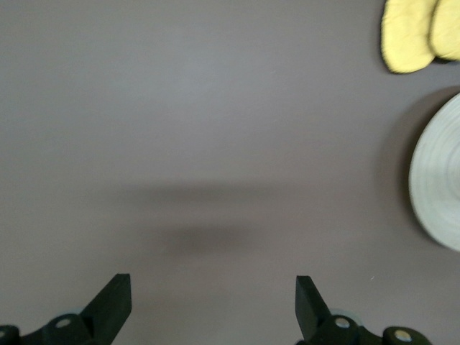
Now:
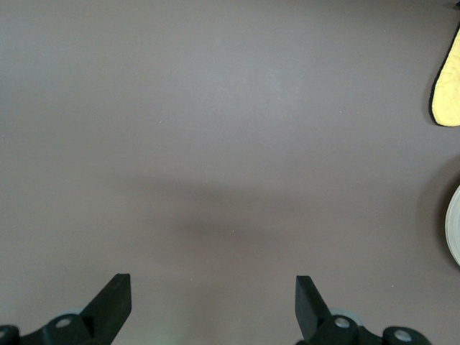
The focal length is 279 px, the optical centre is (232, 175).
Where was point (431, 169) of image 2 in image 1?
[394, 130]
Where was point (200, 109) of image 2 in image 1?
[85, 93]
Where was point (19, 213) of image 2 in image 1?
out of view
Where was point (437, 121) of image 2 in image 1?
[391, 69]
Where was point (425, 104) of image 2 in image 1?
[375, 49]
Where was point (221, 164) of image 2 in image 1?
[129, 164]
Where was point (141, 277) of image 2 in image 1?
hidden
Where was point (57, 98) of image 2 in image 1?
out of view
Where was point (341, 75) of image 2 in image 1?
[265, 24]
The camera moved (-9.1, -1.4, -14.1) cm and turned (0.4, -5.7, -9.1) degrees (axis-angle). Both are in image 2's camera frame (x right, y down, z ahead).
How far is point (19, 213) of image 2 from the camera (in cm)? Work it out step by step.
In image 1: out of view, so can't triangulate
Estimated depth ≈ 62.4 cm
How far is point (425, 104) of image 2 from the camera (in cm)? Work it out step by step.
In image 1: (375, 49)
Lens distortion: small
With the camera's turn undone = (375, 49) rotated by (-0.4, 5.7, 9.1) degrees = (431, 71)
Shift in y = 71 - 104 = -33 px
Pixels from centre = 71 - 175 = -104 px
Depth = (focal length * move down - pixels from centre * move ahead) / shift = (279 * (-1.4) - (-104) * (-14.1)) / (-33) = (-390.6 - 1466.4) / (-33) = -1857 / (-33) = 56.3 cm
